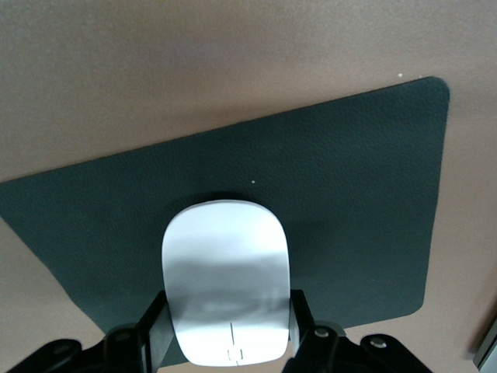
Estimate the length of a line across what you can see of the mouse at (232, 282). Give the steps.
Physical size ~ 6.1 cm
Edge pixels: (164, 287), (289, 278)
Size in the image = sqrt((289 - 164)**2 + (287 - 278)**2) = 125 px
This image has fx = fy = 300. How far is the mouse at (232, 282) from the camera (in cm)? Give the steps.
Distance = focal length * physical size / size in the image = 300 * 6.1 / 125 = 14.6 cm
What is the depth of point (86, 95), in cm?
11.7
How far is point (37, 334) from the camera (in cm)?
18.8
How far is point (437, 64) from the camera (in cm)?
12.1
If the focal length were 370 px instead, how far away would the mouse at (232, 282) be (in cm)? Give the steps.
Distance = focal length * physical size / size in the image = 370 * 6.1 / 125 = 18.1 cm
